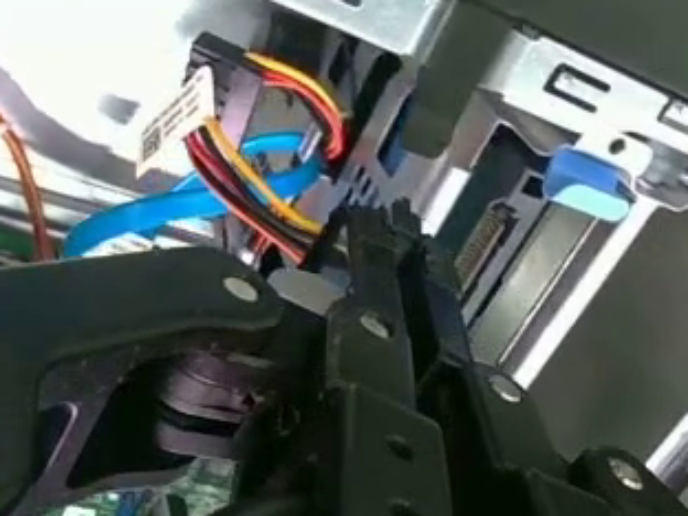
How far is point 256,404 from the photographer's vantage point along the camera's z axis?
0.368 feet

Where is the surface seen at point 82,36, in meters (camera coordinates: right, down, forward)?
(-0.086, -0.073, 0.291)

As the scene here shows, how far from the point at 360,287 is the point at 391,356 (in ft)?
0.059

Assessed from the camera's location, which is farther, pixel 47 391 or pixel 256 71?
pixel 256 71

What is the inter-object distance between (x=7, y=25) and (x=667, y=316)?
220 mm

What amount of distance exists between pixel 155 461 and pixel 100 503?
302 mm

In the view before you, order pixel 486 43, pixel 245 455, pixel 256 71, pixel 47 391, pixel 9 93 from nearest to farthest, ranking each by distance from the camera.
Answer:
1. pixel 47 391
2. pixel 245 455
3. pixel 486 43
4. pixel 256 71
5. pixel 9 93

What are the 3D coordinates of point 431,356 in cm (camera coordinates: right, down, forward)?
(1.3, 1.5, 13.1)

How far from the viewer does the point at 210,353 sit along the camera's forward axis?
106 mm

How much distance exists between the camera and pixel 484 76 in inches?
5.70

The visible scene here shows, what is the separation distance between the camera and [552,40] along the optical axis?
5.65 inches

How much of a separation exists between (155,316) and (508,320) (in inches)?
4.49

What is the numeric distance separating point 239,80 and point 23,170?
4.48 inches

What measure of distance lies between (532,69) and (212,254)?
0.065 m

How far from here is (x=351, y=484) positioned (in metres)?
0.080

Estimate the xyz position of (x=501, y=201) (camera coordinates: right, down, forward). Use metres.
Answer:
(0.032, -0.011, 0.180)

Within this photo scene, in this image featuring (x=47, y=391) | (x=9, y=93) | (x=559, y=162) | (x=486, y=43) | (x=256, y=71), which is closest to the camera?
(x=47, y=391)

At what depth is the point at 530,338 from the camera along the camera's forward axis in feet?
0.651

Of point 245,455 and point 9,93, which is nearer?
point 245,455

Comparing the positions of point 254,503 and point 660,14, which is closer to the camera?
point 254,503

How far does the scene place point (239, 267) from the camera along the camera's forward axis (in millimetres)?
115

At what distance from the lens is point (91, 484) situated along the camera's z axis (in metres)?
0.100

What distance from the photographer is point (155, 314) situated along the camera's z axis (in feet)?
0.319
